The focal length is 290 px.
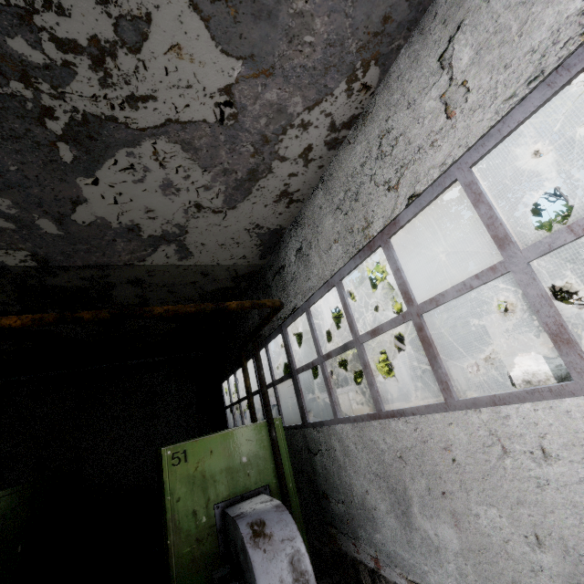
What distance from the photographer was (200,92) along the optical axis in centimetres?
365

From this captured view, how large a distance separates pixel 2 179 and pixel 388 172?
538 cm

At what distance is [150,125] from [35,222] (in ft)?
9.25

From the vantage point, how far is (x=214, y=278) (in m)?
8.25

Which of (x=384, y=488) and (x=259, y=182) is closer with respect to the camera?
(x=384, y=488)

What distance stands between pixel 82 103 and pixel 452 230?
7935mm

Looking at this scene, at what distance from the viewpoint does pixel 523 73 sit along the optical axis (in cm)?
262

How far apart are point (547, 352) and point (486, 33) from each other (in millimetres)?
25573

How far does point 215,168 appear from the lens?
4.77m

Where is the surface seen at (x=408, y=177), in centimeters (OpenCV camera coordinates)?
(150, -148, 377)

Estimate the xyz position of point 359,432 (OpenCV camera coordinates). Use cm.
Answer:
(113, 237, 491)

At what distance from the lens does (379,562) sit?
4.62 meters

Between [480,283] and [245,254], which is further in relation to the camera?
[245,254]

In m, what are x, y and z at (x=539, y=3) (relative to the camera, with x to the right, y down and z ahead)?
(2.11, -2.46, 2.49)

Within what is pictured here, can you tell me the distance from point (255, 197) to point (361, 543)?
6.43 m

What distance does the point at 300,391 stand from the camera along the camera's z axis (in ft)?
22.4

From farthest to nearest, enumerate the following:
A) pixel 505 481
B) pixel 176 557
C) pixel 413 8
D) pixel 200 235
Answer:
pixel 200 235 → pixel 176 557 → pixel 413 8 → pixel 505 481

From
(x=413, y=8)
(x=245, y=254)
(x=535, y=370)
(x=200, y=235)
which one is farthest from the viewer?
(x=535, y=370)

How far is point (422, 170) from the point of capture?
3586 millimetres

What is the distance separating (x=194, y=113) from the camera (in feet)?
12.7

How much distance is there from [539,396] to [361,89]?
14.0 ft

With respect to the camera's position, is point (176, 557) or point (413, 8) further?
point (176, 557)

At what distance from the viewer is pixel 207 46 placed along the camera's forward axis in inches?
127
